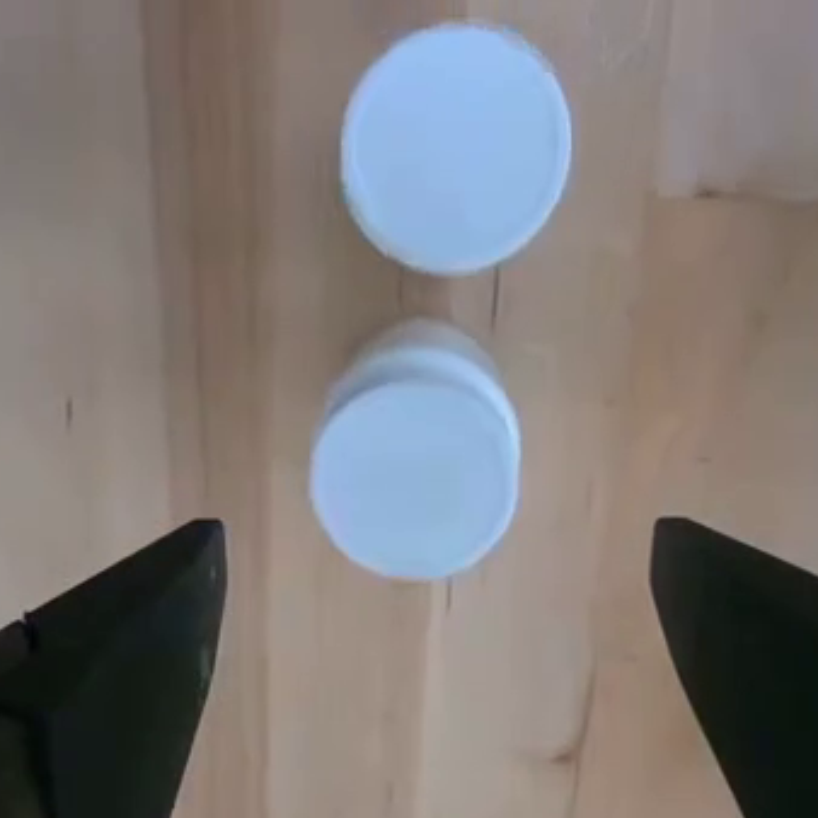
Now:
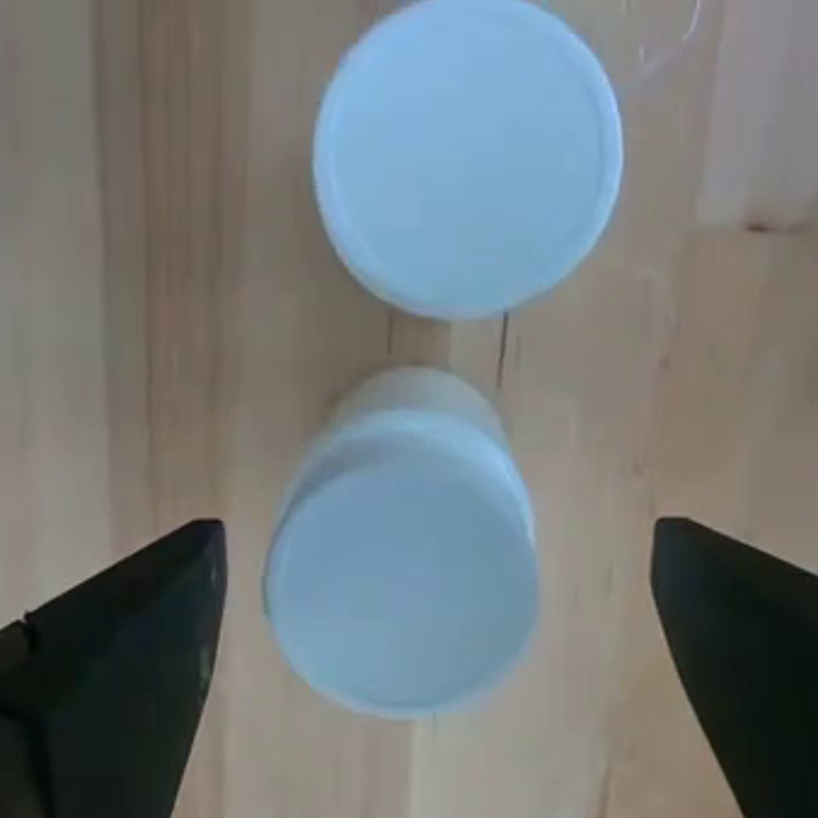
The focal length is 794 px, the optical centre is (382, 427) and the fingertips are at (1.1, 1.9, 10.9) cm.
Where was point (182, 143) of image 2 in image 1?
[221, 131]
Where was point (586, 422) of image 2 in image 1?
[565, 362]
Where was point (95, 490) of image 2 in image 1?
[154, 433]
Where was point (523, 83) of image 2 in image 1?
[497, 93]
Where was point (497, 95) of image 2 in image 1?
[478, 103]
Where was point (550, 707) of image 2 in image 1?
[542, 609]
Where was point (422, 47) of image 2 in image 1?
[424, 67]
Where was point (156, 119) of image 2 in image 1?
[198, 111]
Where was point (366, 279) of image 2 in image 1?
[380, 244]
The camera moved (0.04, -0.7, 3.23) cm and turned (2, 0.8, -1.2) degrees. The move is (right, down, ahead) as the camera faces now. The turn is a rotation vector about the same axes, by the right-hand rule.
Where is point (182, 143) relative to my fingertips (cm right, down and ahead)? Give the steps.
In image 1: (221, 131)
Lens distortion: small
Corrected for the turn = (221, 131) rotated by (-2, -0.8, 1.2) degrees = (217, 158)
Shift in x = 217 − 182 = 35 px
Pixels from centre = 217 − 382 = -165 px
Depth = (focal length × move right − pixels from centre × move ahead) / shift = (794 × 0.04 − (-165) × 3.23) / 35 = (31.76 − (-532.95)) / 35 = 564.71 / 35 = 16.1 cm
Right of the camera = (x − centre x) × depth / focal length = (182 − 382) × 16.1 / 794 = -4.1 cm
Down from the camera = (y − centre y) × depth / focal length = (143 − 427) × 16.1 / 794 = -5.8 cm
Offset = (right, down, depth) − fingertips = (-4.1, -5.8, 16.1) − (1.1, 1.9, 10.9) = (-5.2, -7.7, 5.2) cm
Would the fingertips close on that exact spot? no
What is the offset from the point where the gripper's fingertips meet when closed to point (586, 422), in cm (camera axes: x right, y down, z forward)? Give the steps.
In image 1: (565, 362)
Lens distortion: small
Corrected for the turn = (565, 362) rotated by (-2, -0.8, 1.2) degrees = (554, 394)
Shift in x = 554 − 586 = -32 px
Pixels from centre = 554 − 382 = 172 px
Depth = (focal length × move right − pixels from centre × move ahead) / shift = (794 × 0.04 − 172 × 3.23) / (-32) = (31.76 − 555.56) / (-32) = -523.8 / (-32) = 16.4 cm
Right of the camera = (x − centre x) × depth / focal length = (586 − 382) × 16.4 / 794 = 4.2 cm
Down from the camera = (y − centre y) × depth / focal length = (422 − 427) × 16.4 / 794 = -0.1 cm
Offset = (right, down, depth) − fingertips = (4.2, -0.1, 16.4) − (1.1, 1.9, 10.9) = (3.1, -2.0, 5.5) cm
Would the fingertips close on that exact spot? no
